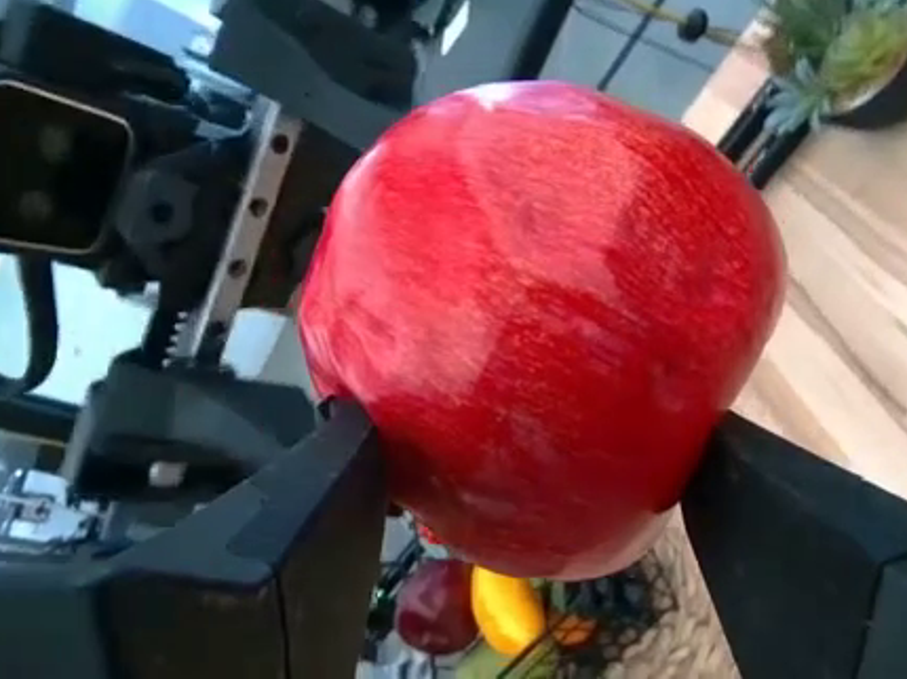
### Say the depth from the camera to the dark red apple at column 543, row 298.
8.6 cm.

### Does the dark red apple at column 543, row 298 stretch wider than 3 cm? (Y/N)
Y.

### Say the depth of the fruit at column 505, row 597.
54.5 cm.

